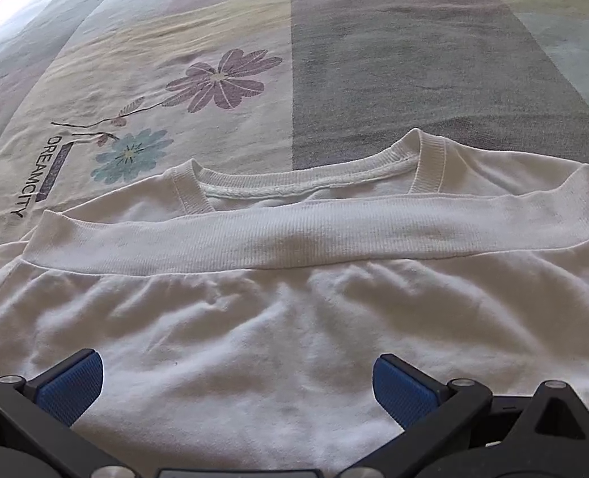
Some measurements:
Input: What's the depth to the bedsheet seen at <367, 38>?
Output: About 35.7 cm.
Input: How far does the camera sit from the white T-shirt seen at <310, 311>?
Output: Close to 19.4 cm.
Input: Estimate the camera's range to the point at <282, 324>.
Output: 19.2 cm from the camera.
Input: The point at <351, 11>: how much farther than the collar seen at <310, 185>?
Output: Estimated 14.0 cm.
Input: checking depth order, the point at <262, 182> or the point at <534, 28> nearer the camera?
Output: The point at <262, 182> is nearer.
